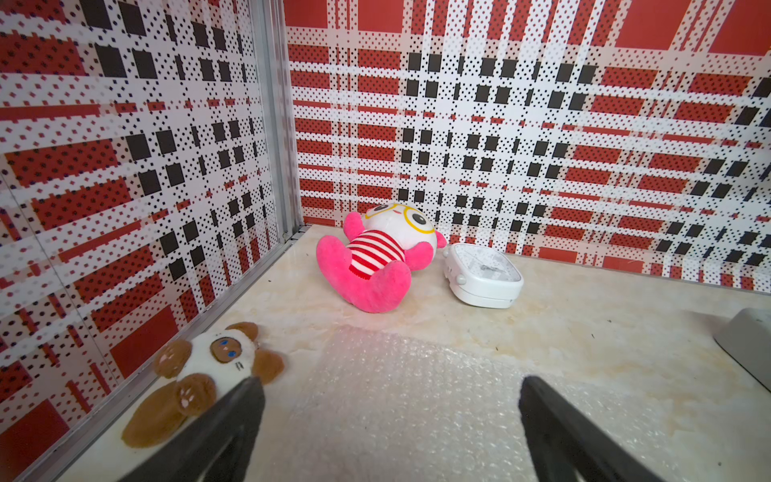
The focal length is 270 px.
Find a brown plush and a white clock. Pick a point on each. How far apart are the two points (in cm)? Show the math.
Brown plush: pixel (200, 376), depth ≈ 21.5 cm
White clock: pixel (484, 271), depth ≈ 34.8 cm
Gap in the image plane ≈ 27.8 cm
Depth gap = 34.8 − 21.5 = 13.3 cm
Total distance = √(gap in the image plane² + depth gap²) = √(27.8² + 13.3²) = 30.8 cm
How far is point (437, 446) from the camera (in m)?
0.212
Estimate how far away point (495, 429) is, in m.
0.225
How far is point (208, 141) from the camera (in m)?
0.353
